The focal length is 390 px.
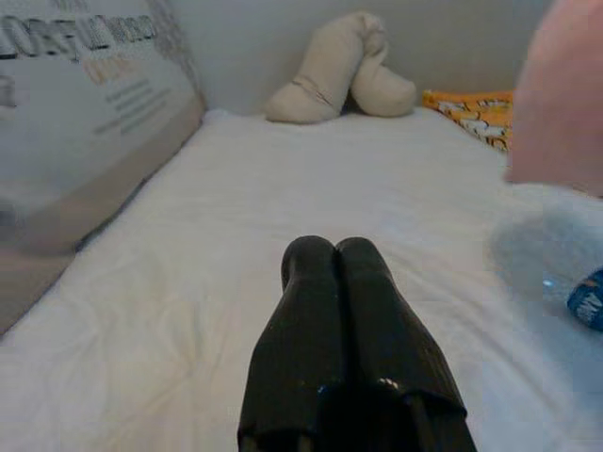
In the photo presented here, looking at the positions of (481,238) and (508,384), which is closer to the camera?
(508,384)

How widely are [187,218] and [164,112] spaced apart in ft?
1.307

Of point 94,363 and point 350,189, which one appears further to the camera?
point 350,189

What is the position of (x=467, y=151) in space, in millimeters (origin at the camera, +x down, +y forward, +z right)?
(-172, 853, 363)

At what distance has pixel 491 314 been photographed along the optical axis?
0.409m

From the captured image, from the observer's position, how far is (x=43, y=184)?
0.514 m

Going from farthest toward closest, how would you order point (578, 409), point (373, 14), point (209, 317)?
point (373, 14)
point (209, 317)
point (578, 409)

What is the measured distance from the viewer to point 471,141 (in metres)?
0.901

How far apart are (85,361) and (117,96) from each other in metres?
0.540

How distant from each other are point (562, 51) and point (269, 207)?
448 millimetres

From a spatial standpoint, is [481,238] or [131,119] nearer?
[481,238]

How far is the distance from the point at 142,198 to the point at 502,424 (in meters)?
0.641

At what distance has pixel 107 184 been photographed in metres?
0.641

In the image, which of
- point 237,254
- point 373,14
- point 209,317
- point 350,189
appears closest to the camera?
point 209,317

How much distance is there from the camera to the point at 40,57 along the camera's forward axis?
570 mm

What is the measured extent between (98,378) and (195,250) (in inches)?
8.49

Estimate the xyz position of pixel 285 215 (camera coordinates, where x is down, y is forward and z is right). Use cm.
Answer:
(-2.1, 62.5, -3.2)

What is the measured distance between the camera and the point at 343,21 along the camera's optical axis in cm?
107.3

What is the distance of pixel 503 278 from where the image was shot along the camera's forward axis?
459mm

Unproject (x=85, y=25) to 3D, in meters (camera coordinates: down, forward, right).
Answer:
(-0.369, 0.693, -0.399)

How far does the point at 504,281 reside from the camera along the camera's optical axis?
0.454 metres

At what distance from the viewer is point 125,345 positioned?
0.387 meters

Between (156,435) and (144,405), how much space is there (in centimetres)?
3.1
